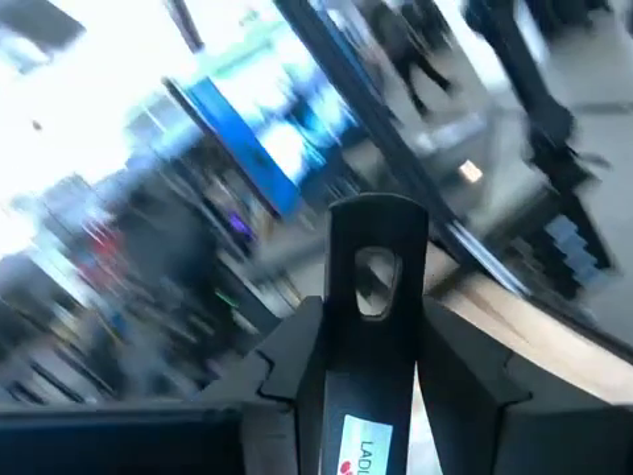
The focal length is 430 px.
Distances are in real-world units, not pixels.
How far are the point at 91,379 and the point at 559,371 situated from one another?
4266mm

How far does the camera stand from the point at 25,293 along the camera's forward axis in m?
3.70

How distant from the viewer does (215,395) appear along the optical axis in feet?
0.20

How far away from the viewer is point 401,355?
3.90 inches

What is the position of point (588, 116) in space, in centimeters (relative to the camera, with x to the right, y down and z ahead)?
(176.3, -78.3, 268.6)

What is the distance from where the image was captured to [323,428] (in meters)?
0.10

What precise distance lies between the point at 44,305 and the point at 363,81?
402.5 centimetres

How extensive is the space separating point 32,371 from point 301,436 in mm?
4623

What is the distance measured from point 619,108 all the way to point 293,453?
319.2cm

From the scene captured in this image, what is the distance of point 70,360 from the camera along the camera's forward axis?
3845 millimetres

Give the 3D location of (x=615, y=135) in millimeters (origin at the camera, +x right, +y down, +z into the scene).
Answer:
(1697, -582, 2347)

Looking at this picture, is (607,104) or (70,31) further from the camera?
(70,31)

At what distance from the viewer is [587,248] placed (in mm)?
780

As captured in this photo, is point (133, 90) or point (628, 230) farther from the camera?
point (133, 90)

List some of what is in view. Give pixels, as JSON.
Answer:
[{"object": "ladle handle", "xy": [371, 317]}]

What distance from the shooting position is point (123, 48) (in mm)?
3406

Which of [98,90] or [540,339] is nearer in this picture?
[540,339]

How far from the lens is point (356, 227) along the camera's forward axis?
101 mm
